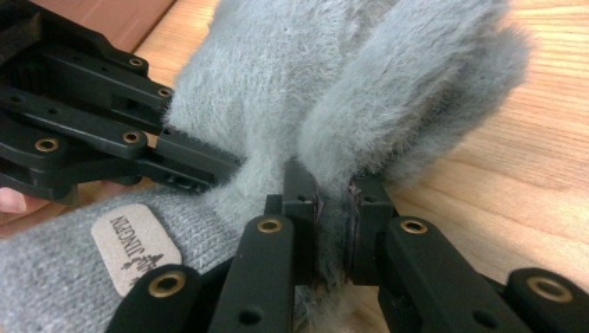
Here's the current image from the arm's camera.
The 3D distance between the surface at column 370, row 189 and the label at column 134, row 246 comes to 7 centimeters.
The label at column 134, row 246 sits 8 centimeters from the camera.
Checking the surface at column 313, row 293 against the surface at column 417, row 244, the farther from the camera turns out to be the surface at column 313, row 293.
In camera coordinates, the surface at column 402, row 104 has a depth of 8 centimeters.
